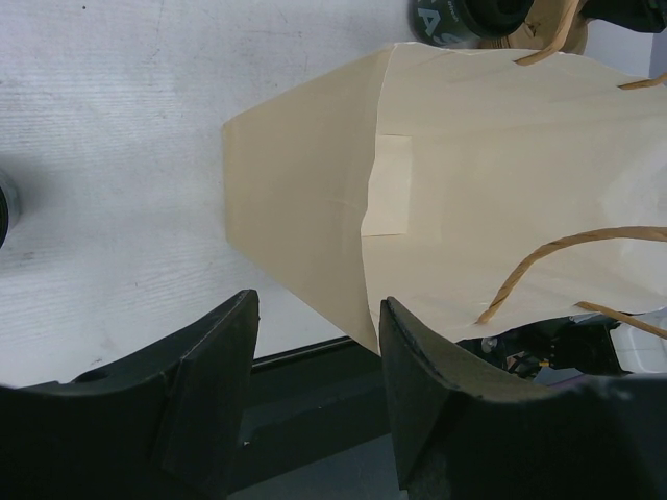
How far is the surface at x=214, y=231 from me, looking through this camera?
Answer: 0.386m
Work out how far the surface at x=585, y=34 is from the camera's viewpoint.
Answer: 0.459m
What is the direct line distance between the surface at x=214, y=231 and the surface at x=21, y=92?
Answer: 0.179m
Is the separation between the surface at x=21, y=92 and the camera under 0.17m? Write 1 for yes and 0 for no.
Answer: 0
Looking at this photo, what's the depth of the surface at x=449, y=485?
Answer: 0.067m
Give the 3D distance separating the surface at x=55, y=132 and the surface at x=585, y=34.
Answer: 0.546m
